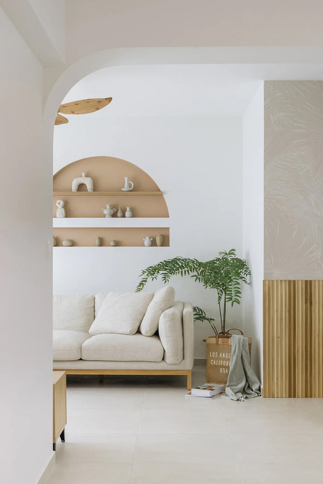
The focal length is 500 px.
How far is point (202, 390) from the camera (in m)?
4.516
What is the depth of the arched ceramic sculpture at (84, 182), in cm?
578.9
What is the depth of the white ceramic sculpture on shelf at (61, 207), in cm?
579.7
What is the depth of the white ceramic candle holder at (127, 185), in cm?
574.2
